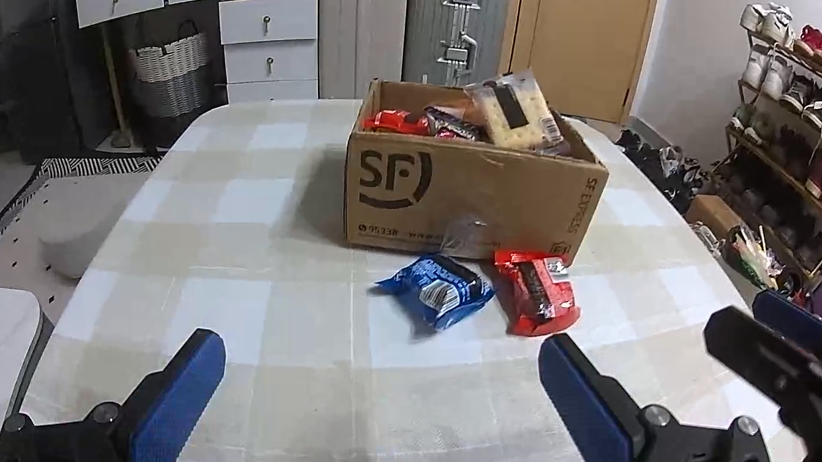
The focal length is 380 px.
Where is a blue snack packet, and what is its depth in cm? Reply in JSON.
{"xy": [434, 291], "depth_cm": 24.6}
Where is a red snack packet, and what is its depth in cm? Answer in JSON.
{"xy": [538, 291], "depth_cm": 25.1}
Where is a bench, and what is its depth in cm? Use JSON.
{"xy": [245, 233], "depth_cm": 31.6}
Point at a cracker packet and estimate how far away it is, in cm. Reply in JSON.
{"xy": [514, 113], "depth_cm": 28.8}
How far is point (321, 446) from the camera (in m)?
0.18
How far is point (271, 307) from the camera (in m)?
0.26
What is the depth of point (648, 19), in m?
1.59
